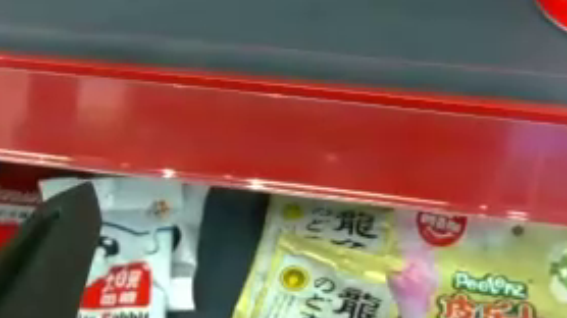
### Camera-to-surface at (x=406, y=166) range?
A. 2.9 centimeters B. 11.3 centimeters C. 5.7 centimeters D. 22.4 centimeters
D.

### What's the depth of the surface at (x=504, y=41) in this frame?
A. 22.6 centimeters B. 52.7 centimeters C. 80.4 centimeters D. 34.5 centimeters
A.

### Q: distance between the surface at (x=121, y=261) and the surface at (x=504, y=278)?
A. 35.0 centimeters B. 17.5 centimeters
A.

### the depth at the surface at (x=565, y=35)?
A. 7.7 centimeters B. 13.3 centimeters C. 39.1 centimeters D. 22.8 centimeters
D.

